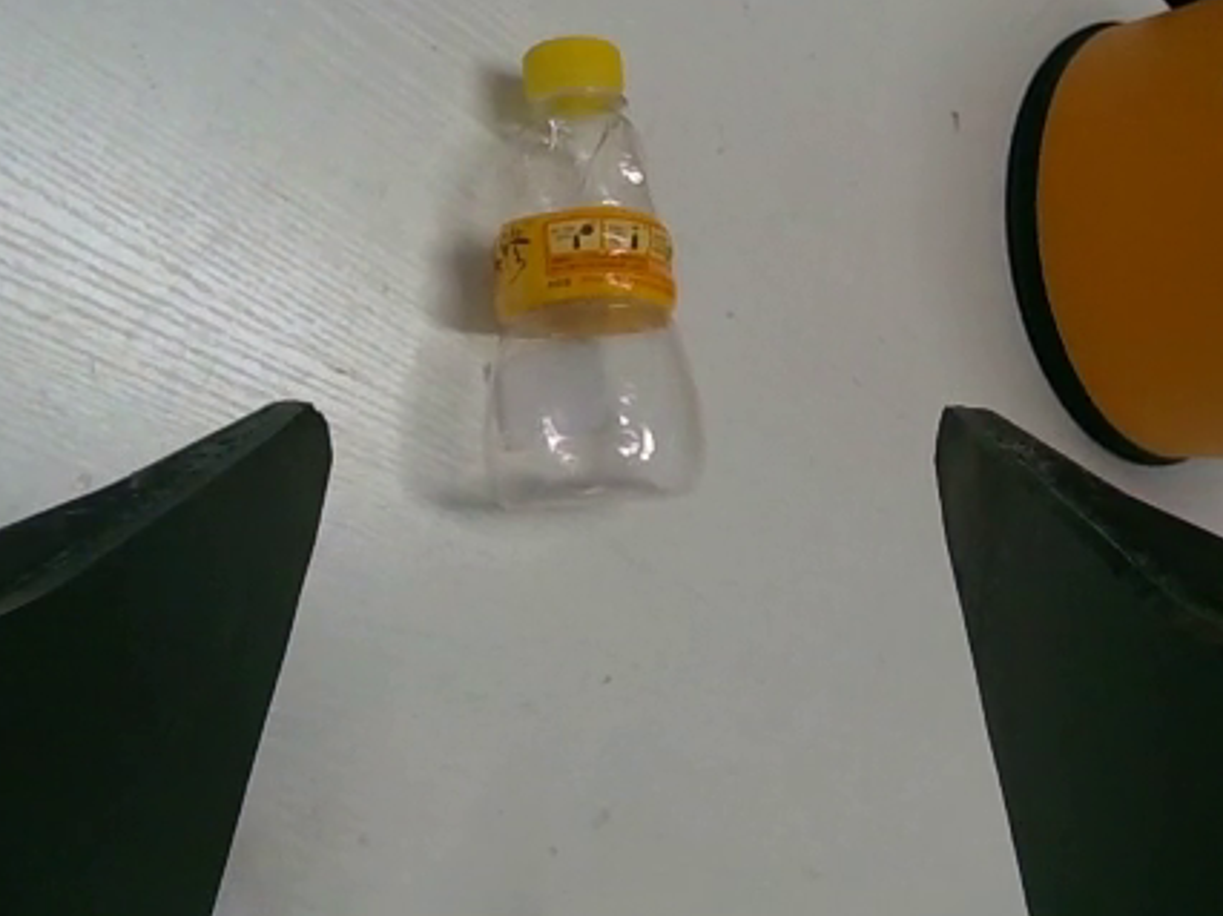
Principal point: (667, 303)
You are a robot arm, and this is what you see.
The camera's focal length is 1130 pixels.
Q: Relative to the camera, where is the yellow-capped bottle? Axes are x right, y down, z forward; units are m.
A: (-0.021, 0.033, 0.334)
